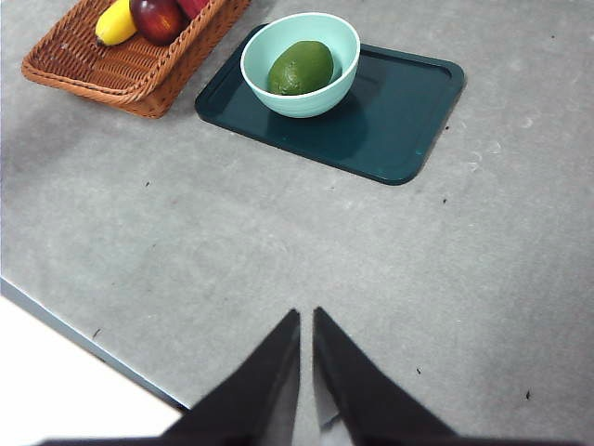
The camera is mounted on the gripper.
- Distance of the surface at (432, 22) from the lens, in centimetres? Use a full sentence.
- The distance between the lens and the surface at (432, 22) is 49.3 cm.
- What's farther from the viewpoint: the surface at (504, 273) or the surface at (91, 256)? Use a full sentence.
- Between the surface at (504, 273) and the surface at (91, 256), the more distant from the lens is the surface at (91, 256).
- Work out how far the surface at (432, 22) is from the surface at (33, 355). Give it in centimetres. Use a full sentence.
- The vector from the surface at (432, 22) to the surface at (33, 355) has a length of 53.7 cm.
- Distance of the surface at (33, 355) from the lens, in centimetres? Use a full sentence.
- Measured from the camera, the surface at (33, 355) is 36.9 cm away.
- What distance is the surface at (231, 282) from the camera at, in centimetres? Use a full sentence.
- The distance from the camera to the surface at (231, 282) is 37.2 cm.
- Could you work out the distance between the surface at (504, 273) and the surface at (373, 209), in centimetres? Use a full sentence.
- The distance of the surface at (504, 273) from the surface at (373, 209) is about 12.0 cm.
